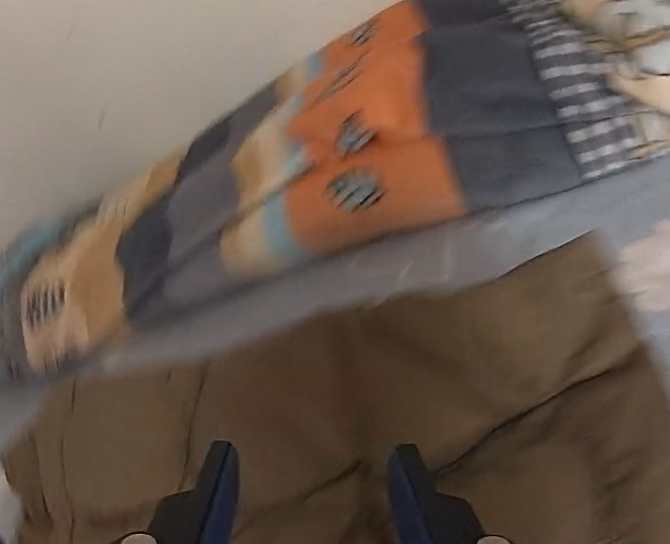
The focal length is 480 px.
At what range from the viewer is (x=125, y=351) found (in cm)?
65.5

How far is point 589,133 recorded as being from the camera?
0.356m

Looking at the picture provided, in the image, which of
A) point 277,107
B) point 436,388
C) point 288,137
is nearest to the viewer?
point 436,388

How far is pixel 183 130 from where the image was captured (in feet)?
3.126

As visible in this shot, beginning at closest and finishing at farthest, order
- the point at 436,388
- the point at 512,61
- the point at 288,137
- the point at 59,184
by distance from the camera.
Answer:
the point at 436,388, the point at 512,61, the point at 288,137, the point at 59,184

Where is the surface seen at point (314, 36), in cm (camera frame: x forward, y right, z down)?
(79.0, -3.1, -42.7)

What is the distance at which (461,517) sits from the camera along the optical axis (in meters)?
0.082

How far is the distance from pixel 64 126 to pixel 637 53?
1112 millimetres

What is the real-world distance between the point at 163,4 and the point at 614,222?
32.68 inches

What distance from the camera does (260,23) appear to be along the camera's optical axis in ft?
2.567

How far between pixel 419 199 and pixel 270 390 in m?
0.255

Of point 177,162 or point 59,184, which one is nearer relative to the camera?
point 177,162

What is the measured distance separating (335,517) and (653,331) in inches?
9.51

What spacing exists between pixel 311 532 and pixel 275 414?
6.6 cm

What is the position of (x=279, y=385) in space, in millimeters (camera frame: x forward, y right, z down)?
(245, -29, 59)

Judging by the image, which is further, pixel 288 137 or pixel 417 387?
pixel 288 137

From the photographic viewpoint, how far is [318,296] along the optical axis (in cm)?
49.3

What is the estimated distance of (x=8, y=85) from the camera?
35.11 inches

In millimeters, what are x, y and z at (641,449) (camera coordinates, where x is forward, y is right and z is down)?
(149, 120, 64)

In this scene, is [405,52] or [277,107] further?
[277,107]

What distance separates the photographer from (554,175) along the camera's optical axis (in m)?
0.391

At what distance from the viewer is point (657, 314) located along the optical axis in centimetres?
27.7

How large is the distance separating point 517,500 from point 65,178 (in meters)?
1.233
